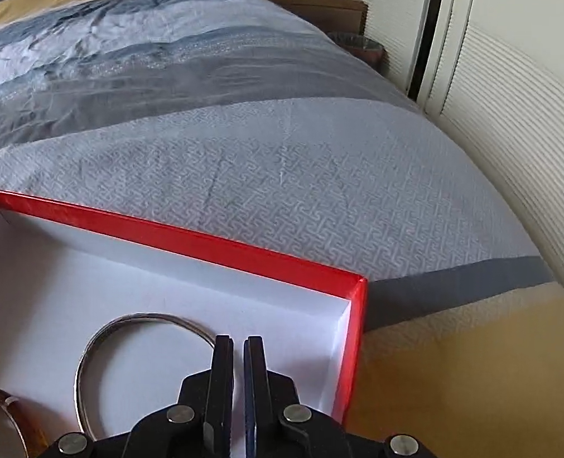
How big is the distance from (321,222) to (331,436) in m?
0.129

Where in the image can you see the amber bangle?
(23,430)

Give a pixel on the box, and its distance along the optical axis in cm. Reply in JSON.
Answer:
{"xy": [173, 234], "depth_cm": 13.0}

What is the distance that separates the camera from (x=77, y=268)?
0.150 meters

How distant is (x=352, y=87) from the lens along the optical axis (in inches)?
12.49

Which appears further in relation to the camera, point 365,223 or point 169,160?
point 169,160

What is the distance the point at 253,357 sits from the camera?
0.101 meters

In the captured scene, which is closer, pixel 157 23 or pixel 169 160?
pixel 169 160

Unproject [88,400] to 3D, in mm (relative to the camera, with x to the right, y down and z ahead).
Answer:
(-79, 71, 113)

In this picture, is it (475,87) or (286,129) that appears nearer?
(286,129)

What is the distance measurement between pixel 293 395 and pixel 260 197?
0.127 m

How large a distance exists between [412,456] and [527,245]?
0.212 metres

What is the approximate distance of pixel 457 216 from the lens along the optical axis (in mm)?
208

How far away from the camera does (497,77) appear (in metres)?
0.771

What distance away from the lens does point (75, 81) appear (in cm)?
31.6

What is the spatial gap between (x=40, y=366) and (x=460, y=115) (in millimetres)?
1183

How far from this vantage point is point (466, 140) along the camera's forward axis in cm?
96.8

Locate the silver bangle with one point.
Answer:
(95, 345)

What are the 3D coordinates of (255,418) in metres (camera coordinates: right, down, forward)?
(-0.005, 0.046, 0.075)

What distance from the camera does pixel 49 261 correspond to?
5.89 inches
